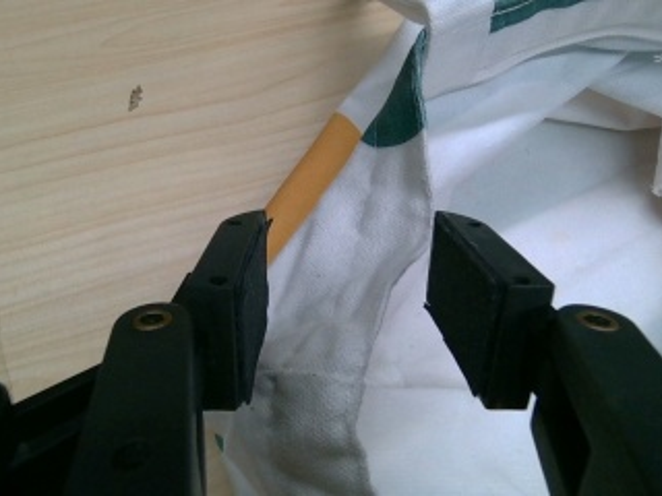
Q1. Identify whichever of the point at column 125, row 300 and the point at column 406, row 453 lies farther from the camera.
A. the point at column 406, row 453
B. the point at column 125, row 300
A1. B

Q2. Distance from the point at column 9, row 269 to the point at column 536, row 242?
A. 12 centimetres
B. 24 centimetres
A2. B

Q3. Who's farther from the camera here, the point at column 205, row 370 or the point at column 9, row 269?
A. the point at column 205, row 370
B. the point at column 9, row 269
A3. B

Q4. Depth to the point at column 584, row 232, please.
A. 15 centimetres
B. 22 centimetres
A4. B

Q5. how far away is the point at column 536, row 242 from the camera in this shot
A. 22 centimetres
B. 11 centimetres
A5. A

Q6. Depth estimate for the point at column 288, row 213, please.
A. 20 centimetres
B. 39 centimetres
C. 5 centimetres
D. 11 centimetres
A6. A

